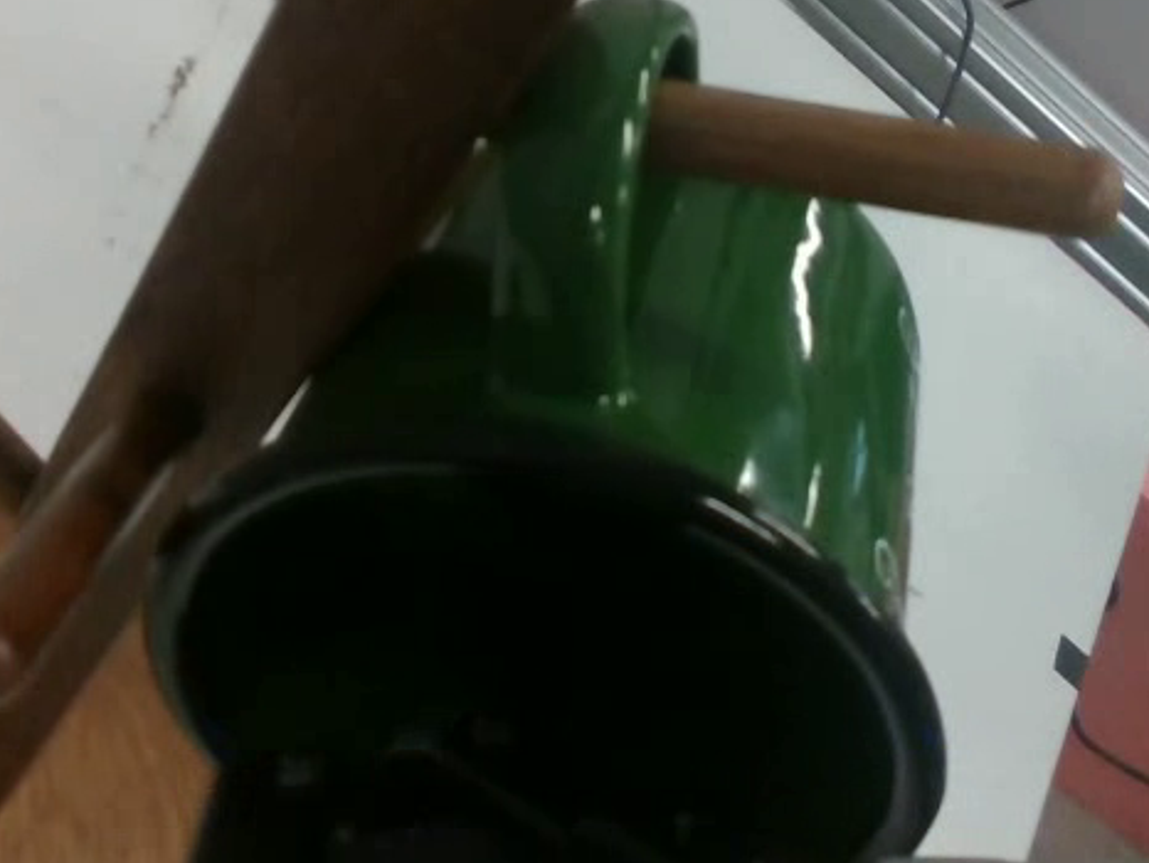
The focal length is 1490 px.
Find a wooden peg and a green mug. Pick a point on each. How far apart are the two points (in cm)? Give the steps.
Wooden peg: at (886, 156), depth ~ 15.0 cm
Green mug: at (772, 319), depth ~ 16.9 cm
Offset in the image plane ~ 1.9 cm
Depth offset = 16.9 - 15.0 = 1.9 cm
Straight-line distance = sqrt(offset in the image plane**2 + depth offset**2) = sqrt(1.9**2 + 1.9**2) = 2.7 cm
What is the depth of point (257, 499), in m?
0.15
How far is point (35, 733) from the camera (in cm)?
28.9
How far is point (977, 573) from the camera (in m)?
0.57
